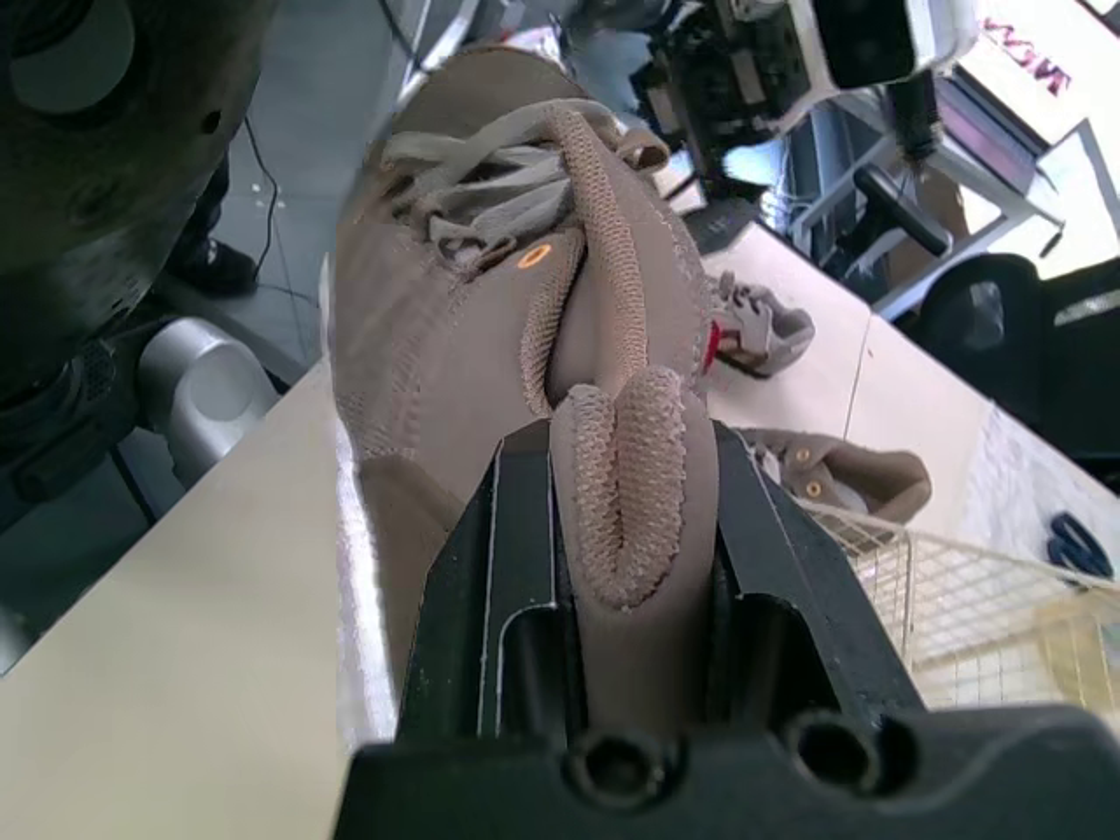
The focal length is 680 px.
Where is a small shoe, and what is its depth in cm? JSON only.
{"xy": [763, 333], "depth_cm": 55.9}
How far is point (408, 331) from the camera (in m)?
0.136
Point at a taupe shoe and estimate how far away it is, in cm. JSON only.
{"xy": [518, 280], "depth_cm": 12.7}
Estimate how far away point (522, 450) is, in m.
0.083
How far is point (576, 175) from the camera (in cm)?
12.6
